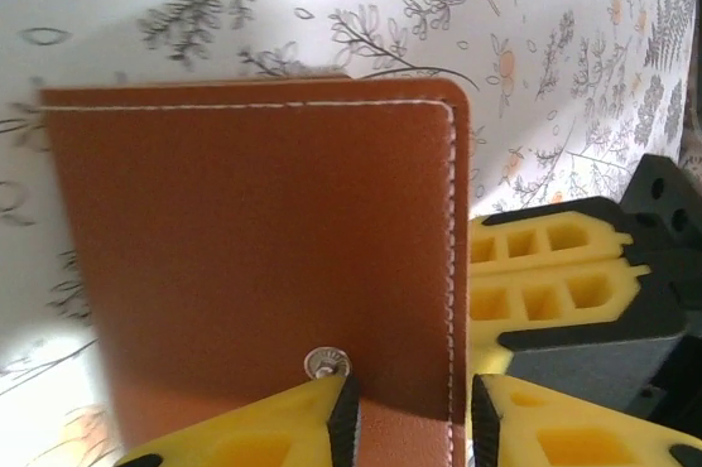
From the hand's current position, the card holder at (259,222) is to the left.
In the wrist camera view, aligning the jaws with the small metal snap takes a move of two centimetres to the left and one centimetre up.
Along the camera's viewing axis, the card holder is nine centimetres out.
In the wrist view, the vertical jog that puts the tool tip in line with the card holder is three centimetres up.
